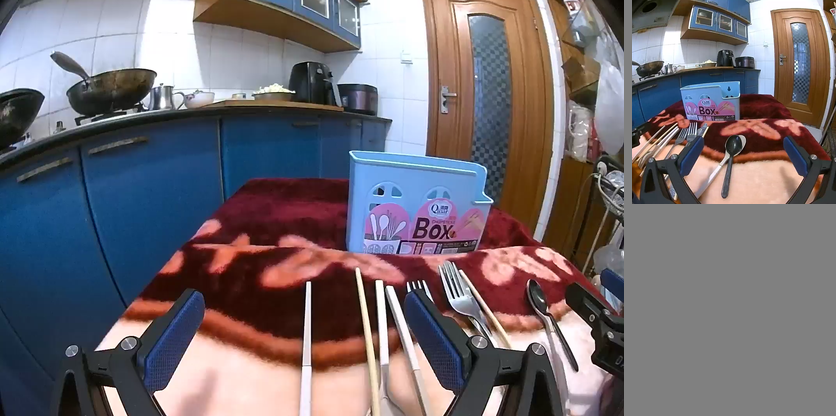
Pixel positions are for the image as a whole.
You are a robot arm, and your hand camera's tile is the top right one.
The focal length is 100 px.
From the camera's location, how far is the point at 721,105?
0.270 m

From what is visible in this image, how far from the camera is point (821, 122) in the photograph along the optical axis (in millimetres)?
962

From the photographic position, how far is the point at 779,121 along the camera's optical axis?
241 mm

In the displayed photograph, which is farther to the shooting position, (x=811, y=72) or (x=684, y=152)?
(x=811, y=72)

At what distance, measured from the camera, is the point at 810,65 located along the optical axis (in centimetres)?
95.8

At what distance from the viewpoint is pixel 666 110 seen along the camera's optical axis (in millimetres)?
399

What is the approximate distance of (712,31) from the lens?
3.185ft

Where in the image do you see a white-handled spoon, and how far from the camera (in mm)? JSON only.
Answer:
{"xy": [719, 166], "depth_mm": 120}

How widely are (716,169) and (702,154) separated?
0.154 ft

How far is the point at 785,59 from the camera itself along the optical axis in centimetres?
117.8

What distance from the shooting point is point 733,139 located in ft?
0.553

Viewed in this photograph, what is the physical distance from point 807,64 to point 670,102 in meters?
1.648

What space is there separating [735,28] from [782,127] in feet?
5.265

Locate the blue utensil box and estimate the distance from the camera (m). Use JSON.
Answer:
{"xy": [711, 102], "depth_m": 0.268}

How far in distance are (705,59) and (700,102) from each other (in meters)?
1.294

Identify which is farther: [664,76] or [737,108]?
[664,76]

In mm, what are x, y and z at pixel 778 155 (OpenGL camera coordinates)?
(75, -91, -135)

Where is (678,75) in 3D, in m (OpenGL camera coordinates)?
(-0.446, 0.221, -0.658)

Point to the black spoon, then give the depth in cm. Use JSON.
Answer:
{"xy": [733, 150], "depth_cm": 14.8}
